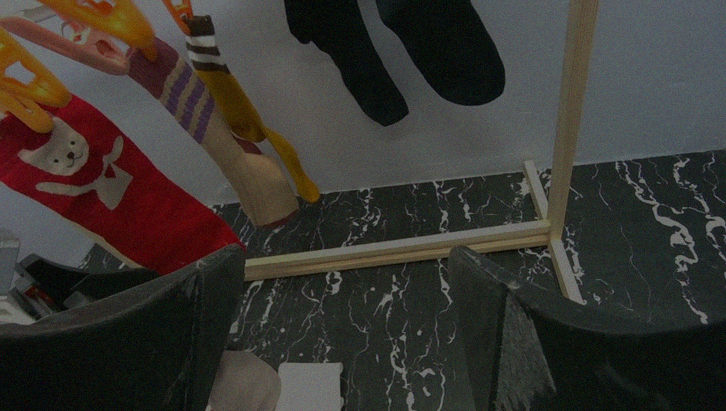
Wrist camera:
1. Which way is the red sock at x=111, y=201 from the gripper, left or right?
Left
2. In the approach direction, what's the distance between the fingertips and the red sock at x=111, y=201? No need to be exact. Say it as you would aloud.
Twelve centimetres
